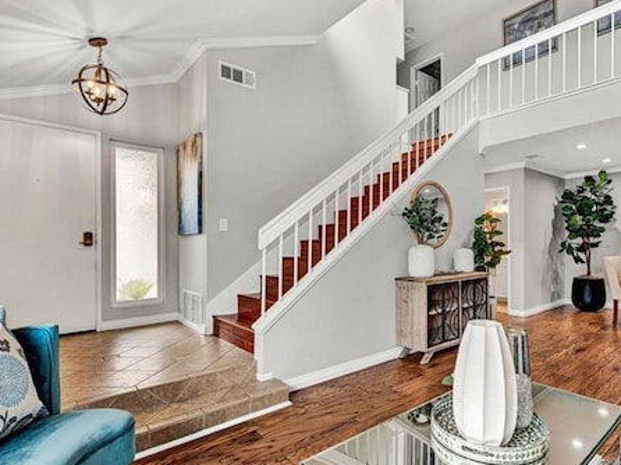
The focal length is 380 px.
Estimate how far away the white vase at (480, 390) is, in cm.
120.4
